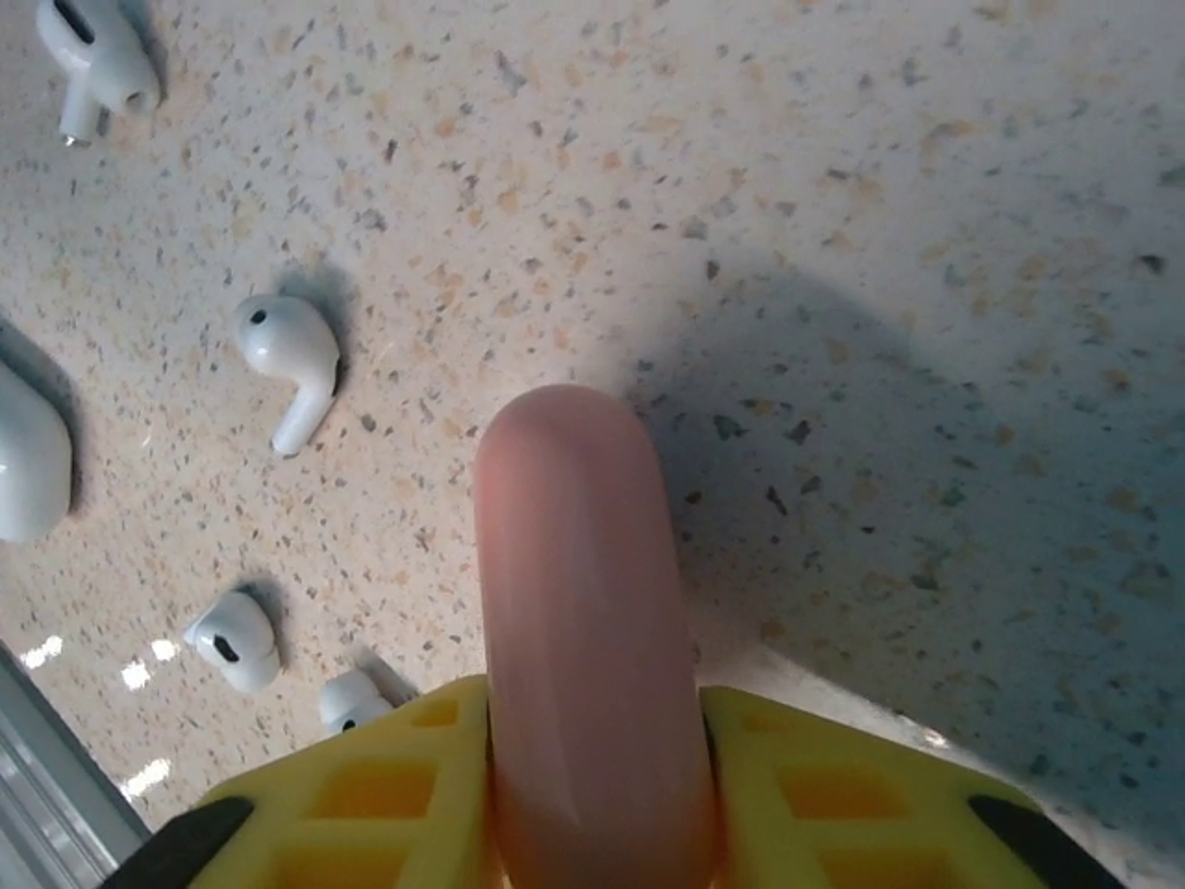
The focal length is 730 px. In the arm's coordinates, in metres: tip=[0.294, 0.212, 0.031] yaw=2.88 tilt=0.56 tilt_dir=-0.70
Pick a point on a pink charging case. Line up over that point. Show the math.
Pink charging case: pixel (565, 538)
Where the gripper would land: (676, 646)
Error right in the picture ≈ 0.004 m
Error up in the picture ≈ 0.031 m
Picture right, in the arm's axes = (cos(yaw), sin(yaw)) = (cos(2.88), sin(2.88)) = (-0.966, 0.259)
Picture up, in the arm's axes = (-sin(yaw), cos(yaw)) = (-0.259, -0.966)
Move = error right × picture right + error up × picture up = 0.004 × (-0.966, 0.259) + 0.031 × (-0.259, -0.966) = (-0.012, -0.029) m
New position = tip + move = (0.294, 0.212) + (-0.012, -0.029) = (0.282, 0.183) m
Length of the move = √((-0.012)² + (-0.029)²) = 0.031 m
Lined up before moving (within 0.02 m)? 0.031 ≥ 0.02, so no
